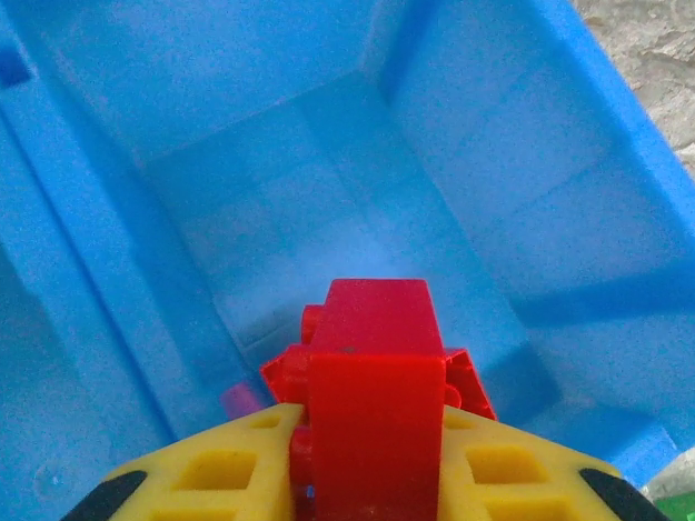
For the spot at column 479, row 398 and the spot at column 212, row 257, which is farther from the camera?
It's the spot at column 212, row 257.
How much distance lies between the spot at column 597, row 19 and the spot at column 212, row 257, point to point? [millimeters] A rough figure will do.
~279 millimetres
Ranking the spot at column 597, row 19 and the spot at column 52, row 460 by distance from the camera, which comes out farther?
The farther one is the spot at column 597, row 19.
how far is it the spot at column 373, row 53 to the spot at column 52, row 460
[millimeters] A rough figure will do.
Straight line: 235 millimetres.
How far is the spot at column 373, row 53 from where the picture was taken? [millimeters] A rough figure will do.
About 220 millimetres from the camera.
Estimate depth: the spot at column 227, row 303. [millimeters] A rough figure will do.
I'd say 203 millimetres.
